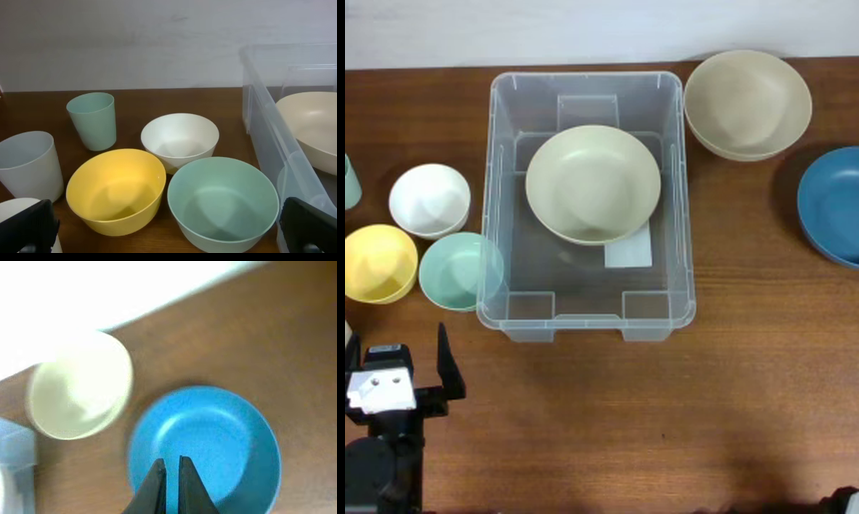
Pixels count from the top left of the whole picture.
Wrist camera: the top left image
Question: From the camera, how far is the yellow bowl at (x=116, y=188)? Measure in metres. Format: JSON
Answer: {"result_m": 0.312}

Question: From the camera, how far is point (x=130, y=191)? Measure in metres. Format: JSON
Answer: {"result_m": 0.312}

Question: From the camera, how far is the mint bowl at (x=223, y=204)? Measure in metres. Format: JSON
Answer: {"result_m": 0.300}

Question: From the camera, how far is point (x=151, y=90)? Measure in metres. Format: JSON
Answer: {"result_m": 0.631}

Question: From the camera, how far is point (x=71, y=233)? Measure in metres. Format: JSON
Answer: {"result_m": 0.281}

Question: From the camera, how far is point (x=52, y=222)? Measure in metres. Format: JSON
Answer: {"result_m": 0.093}

